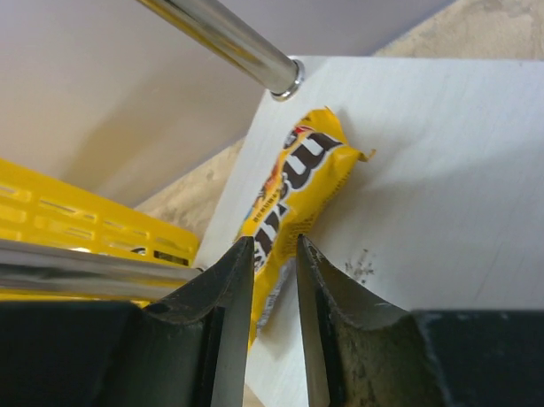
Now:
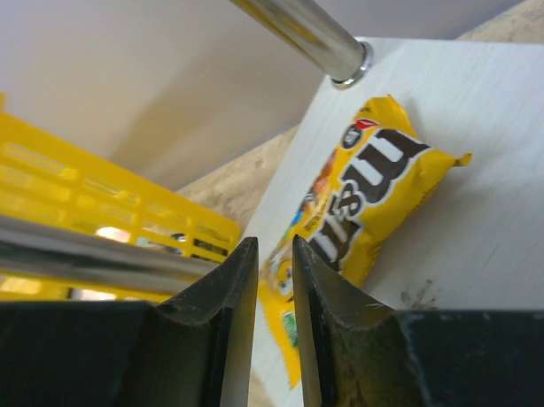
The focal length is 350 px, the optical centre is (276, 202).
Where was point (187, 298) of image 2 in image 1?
on the gripper
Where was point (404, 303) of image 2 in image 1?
[348, 271]
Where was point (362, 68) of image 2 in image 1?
[296, 82]
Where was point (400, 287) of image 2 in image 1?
[343, 259]
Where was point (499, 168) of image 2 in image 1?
[407, 155]
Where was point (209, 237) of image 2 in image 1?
[169, 248]
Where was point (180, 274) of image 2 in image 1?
[147, 279]
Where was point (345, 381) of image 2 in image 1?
on the gripper
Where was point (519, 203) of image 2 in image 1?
[423, 181]
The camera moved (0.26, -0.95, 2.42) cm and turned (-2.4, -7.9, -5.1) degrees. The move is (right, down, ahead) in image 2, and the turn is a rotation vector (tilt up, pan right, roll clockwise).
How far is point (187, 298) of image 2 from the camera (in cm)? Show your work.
Same point in image 1: it moves with the camera, so can't triangulate
Estimated depth ≈ 8.3 cm
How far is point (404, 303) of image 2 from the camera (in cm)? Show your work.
Same point in image 1: (348, 271)
Lens distortion: small
Without the rotation = (348, 271) rotated by (2.4, 7.9, 5.1) degrees = (393, 267)
Parallax in y = 267 - 303 = -36 px
Pixels from centre = 267 - 202 = 65 px
Depth = (focal length · move down - pixels from centre · move ahead) / parallax = (350 · (-0.95) - 65 · 2.42) / (-36) = (-332.5 - 157.3) / (-36) = -489.8 / (-36) = 13.6 cm
